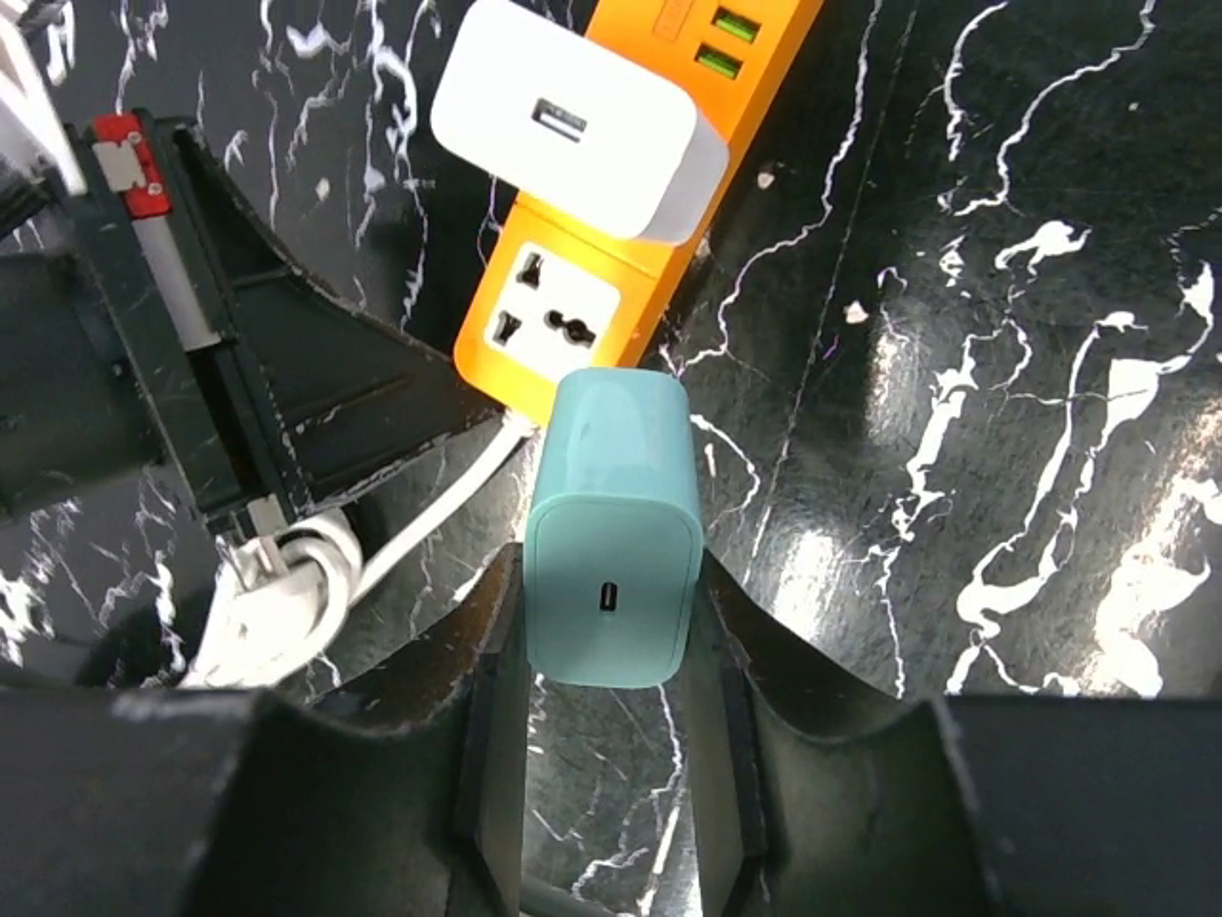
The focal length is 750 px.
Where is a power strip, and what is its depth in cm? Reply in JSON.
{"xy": [569, 297], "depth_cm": 21.9}
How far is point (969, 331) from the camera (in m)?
0.221
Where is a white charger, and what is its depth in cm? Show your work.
Position in the image: (541, 106)
Edges: (449, 63), (712, 194)
Size in the image = √((712 - 449)² + (194 - 63)²) = 294 px
Real size ≈ 6.4 cm
Distance from the camera = focal length × real size / size in the image = 750 × 6.4 / 294 = 16.3 cm
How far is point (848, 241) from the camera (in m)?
0.224
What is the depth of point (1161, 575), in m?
0.223
